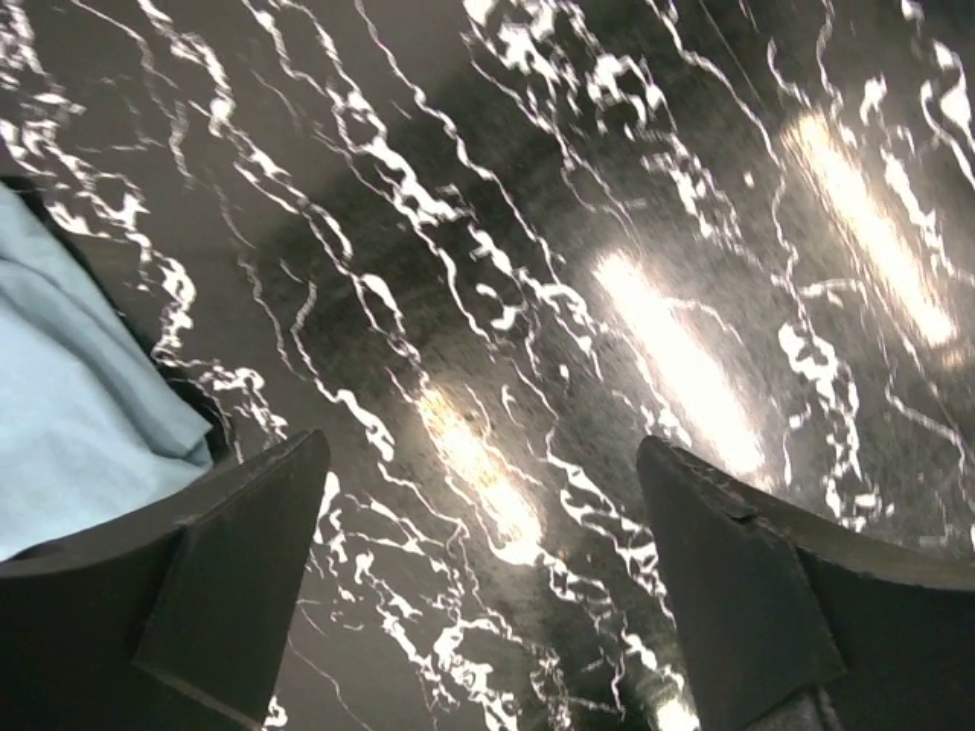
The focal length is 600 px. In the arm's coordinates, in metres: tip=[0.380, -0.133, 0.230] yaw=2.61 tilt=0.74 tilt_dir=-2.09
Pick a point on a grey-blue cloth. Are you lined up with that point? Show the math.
Grey-blue cloth: pixel (99, 442)
Where the gripper would land if it went straight down: (491, 359)
Offset right in the image ~ -0.225 m
Offset up in the image ~ -0.046 m
Image right, in the arm's axes = (cos(yaw), sin(yaw)) = (cos(2.61), sin(2.61)) = (-0.862, 0.507)
Image up, in the arm's axes = (-sin(yaw), cos(yaw)) = (-0.507, -0.862)
Move = offset right * image right + offset up * image up = -0.225 * (-0.862, 0.507) + (-0.046) * (-0.507, -0.862) = (0.217, -0.074) m
Target = tip + move = (0.380, -0.133) + (0.217, -0.074) = (0.597, -0.207) m
Distance to move = sqrt(0.217**2 + (-0.074)**2) = 0.229 m
Lined up (within 0.02 m)? 0.229 >= 0.02, so no
